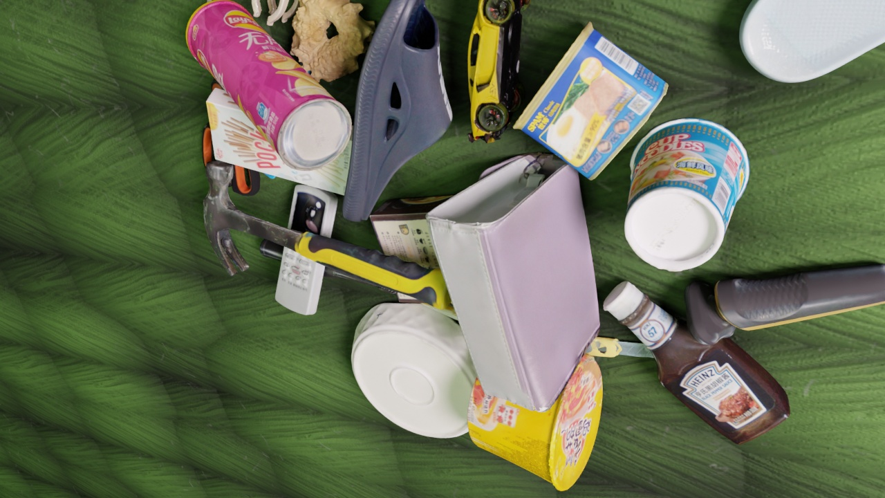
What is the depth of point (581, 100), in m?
0.502
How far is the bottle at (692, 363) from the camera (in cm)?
62.4
